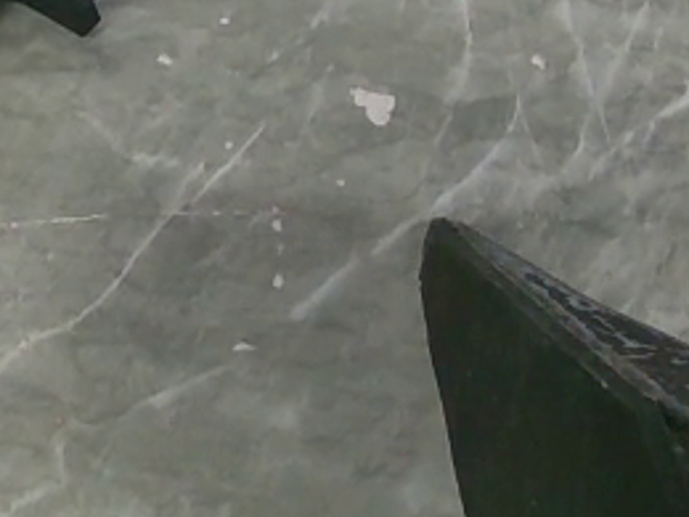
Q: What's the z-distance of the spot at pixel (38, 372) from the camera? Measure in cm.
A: 26.4 centimeters
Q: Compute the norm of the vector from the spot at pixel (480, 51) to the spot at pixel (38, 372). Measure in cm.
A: 16.1 centimeters
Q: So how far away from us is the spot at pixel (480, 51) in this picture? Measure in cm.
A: 31.9 centimeters
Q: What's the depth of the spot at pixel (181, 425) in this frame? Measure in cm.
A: 26.6 centimeters
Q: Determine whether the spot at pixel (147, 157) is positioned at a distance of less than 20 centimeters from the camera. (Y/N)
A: N
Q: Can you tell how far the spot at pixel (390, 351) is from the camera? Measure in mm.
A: 283 millimeters
